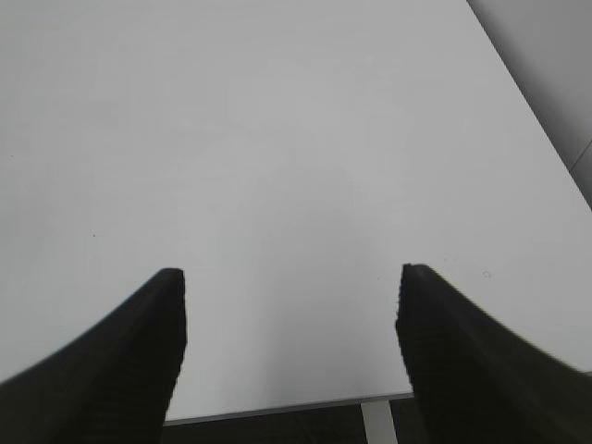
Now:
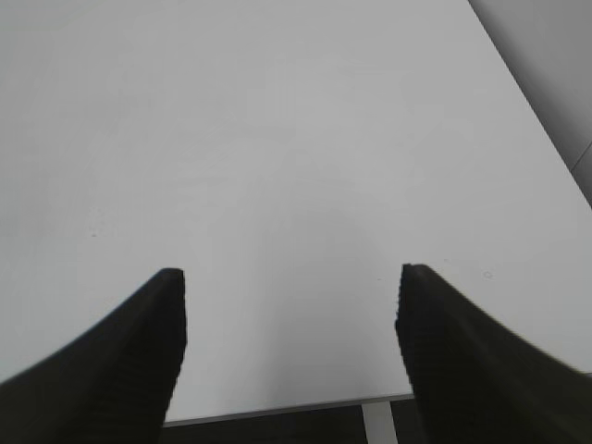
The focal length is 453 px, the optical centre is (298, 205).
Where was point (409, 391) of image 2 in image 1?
[409, 390]
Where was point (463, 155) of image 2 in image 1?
[463, 156]
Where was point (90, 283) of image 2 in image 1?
[91, 283]
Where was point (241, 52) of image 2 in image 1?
[241, 52]
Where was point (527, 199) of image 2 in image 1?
[526, 199]
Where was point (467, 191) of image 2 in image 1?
[466, 191]
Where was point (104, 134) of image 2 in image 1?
[105, 135]
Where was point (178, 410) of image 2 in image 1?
[177, 410]
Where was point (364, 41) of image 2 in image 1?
[364, 41]
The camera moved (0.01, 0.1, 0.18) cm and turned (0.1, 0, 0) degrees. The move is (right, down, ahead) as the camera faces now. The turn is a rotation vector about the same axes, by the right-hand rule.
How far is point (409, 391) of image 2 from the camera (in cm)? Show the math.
Match in image 1: (409, 390)
Lens distortion: small
Without the rotation = (409, 390) rotated by (-0.1, 0, 0) degrees = (409, 391)
Shift in x = 409 − 409 = 0 px, too small to triangulate
Depth ≈ 32.5 cm
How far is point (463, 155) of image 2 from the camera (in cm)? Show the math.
Match in image 1: (463, 156)
Lens distortion: small
Without the rotation = (463, 156) rotated by (-0.1, 0, 0) degrees = (463, 157)
Shift in y = 157 − 155 = 2 px, too small to triangulate
Depth ≈ 45.9 cm
